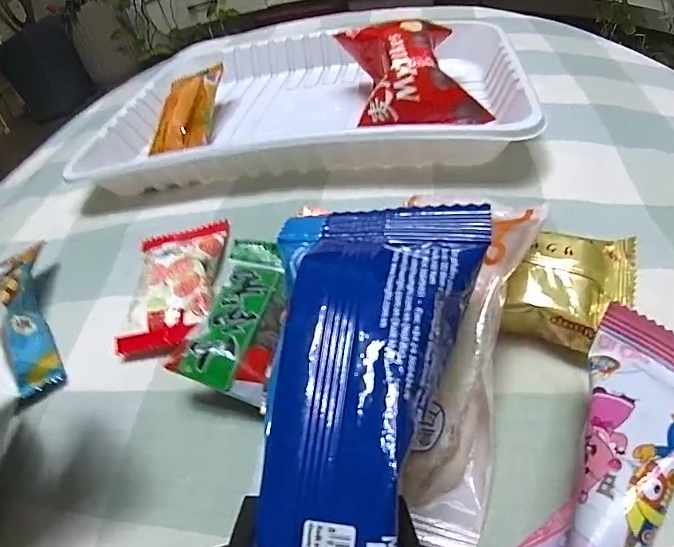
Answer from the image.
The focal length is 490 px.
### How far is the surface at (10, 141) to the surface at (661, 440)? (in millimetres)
Approx. 2870 mm

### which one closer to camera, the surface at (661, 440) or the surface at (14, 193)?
The surface at (661, 440)

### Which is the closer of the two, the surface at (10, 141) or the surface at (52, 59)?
The surface at (52, 59)

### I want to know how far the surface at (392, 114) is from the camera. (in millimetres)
Approx. 250 mm

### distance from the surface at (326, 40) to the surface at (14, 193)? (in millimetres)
Approx. 287 mm

